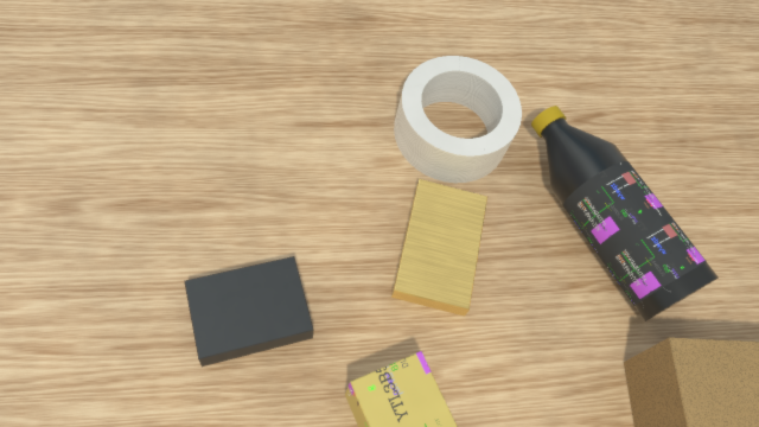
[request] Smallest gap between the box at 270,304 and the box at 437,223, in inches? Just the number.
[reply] 2.9
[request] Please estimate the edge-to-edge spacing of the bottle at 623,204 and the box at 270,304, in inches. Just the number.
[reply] 9.5
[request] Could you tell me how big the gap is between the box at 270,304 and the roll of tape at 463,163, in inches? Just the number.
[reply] 5.9
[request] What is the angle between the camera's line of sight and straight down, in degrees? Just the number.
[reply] 28
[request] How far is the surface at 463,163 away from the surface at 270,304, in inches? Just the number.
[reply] 8.2
